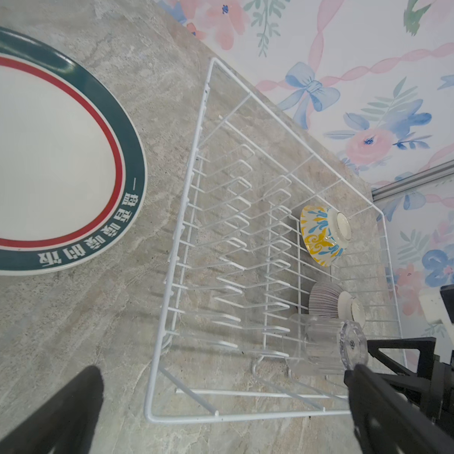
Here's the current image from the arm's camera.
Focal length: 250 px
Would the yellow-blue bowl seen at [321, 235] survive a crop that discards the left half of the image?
yes

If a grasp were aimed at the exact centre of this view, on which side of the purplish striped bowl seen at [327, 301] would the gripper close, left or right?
left

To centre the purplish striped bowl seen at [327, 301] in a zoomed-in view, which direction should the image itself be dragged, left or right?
left

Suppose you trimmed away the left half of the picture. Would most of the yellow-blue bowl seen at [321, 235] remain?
yes

